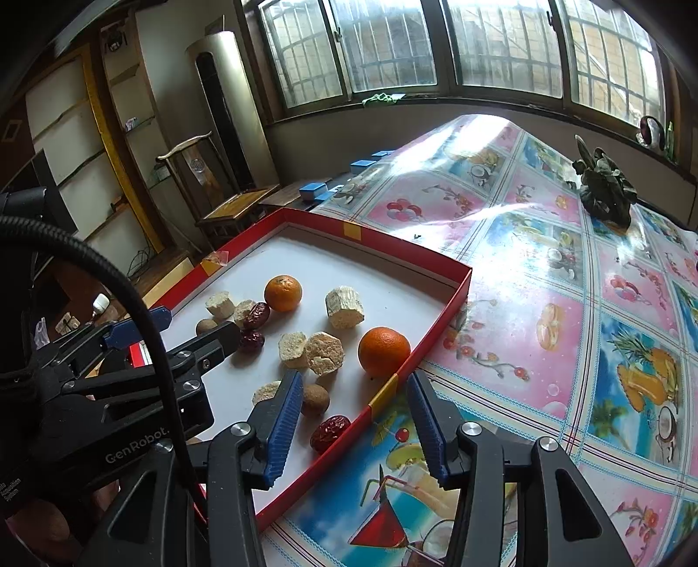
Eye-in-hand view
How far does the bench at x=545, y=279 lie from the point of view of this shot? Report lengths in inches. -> approximately 8.4 inches
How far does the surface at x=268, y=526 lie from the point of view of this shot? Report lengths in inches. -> approximately 4.8 inches
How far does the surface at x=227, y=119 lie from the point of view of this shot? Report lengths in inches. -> approximately 51.4 inches
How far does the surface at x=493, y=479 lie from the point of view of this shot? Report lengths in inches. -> approximately 2.0 inches
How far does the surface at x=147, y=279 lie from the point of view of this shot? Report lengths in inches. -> approximately 54.8 inches
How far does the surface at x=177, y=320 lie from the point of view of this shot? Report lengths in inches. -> approximately 10.3 inches
